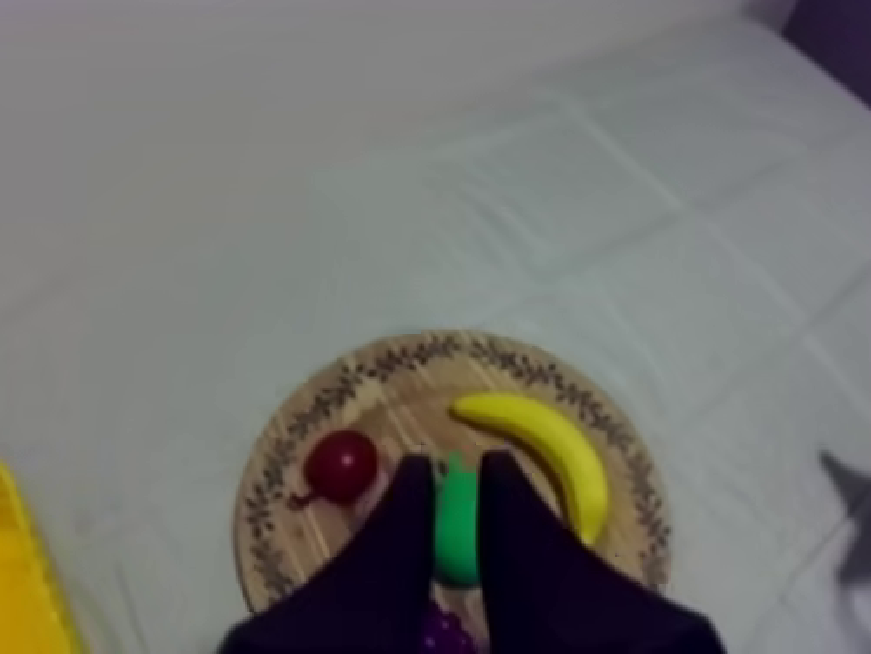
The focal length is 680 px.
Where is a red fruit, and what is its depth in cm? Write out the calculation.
Position in the image: (341, 467)
Edge pixels: (330, 499), (352, 431)
Span in pixels = sqrt((352 - 330)**2 + (499 - 431)**2) = 71 px
Real span ~ 5.1 cm
Distance = focal length * real span / span in pixels = 680 * 5.1 / 71 = 48.8 cm
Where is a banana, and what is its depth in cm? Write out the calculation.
Position in the image: (511, 414)
Edge pixels: (487, 394), (607, 511)
Span in pixels = sqrt((607 - 487)**2 + (511 - 394)**2) = 168 px
Real span ~ 12.9 cm
Distance = focal length * real span / span in pixels = 680 * 12.9 / 168 = 52.2 cm
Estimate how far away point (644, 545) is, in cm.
48.7
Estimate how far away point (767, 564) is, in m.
0.498
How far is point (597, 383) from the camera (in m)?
0.555
